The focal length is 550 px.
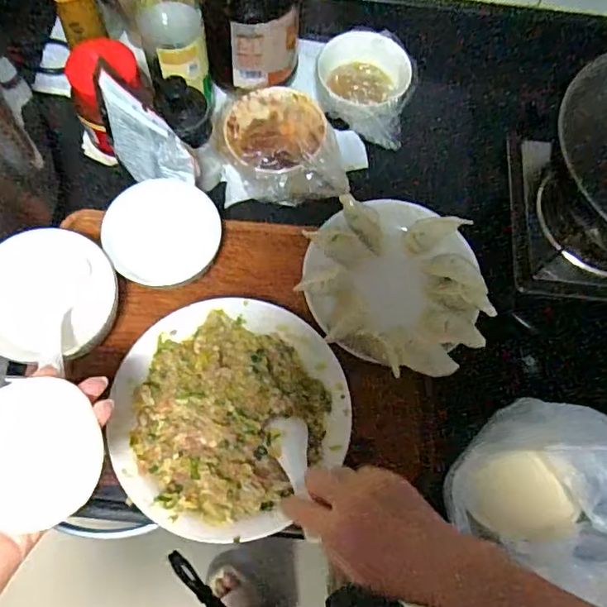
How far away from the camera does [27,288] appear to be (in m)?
0.515

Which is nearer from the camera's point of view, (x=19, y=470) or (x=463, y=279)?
(x=19, y=470)

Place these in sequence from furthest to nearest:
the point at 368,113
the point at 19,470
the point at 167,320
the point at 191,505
the point at 368,113
the point at 167,320
the point at 191,505
the point at 19,470

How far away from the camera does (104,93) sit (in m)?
0.530

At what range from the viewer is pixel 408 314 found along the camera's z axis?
0.572 meters

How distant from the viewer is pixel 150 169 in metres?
0.585

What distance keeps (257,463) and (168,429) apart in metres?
0.083

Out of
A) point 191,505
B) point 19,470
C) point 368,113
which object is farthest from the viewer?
point 368,113

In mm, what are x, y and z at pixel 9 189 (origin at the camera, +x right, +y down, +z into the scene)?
(-285, -110, 532)

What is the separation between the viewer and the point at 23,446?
32.1cm

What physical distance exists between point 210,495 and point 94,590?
1089mm

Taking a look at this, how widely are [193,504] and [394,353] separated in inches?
8.83

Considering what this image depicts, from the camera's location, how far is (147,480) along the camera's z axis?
455 mm

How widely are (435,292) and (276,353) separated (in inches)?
7.08

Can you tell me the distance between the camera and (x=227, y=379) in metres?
0.496

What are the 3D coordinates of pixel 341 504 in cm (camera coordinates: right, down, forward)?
(2.6, 13.7, 37.5)

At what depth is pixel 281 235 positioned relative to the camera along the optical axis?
598 millimetres

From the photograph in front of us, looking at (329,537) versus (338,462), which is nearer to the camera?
(329,537)

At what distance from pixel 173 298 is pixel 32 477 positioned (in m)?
0.282

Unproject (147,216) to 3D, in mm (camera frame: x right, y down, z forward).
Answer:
(-153, -86, 539)

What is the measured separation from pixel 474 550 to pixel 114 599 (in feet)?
4.054

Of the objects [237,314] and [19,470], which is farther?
[237,314]

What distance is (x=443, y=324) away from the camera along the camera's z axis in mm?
552
